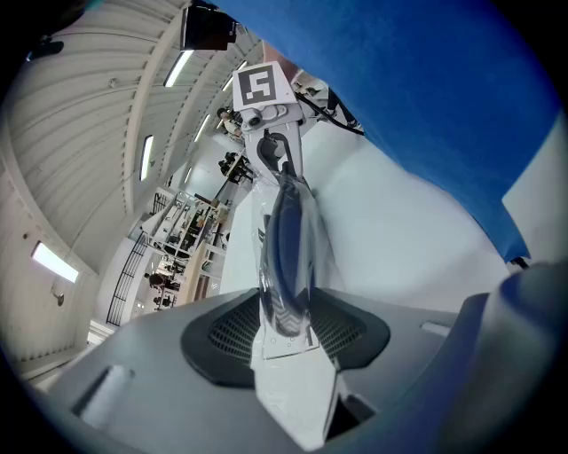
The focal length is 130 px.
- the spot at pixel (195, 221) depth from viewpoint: 3997 mm.
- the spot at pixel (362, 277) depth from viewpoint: 143 mm.
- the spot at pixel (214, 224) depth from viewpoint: 4405 mm.
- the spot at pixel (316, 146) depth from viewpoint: 379 mm.
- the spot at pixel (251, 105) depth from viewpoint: 157 mm.
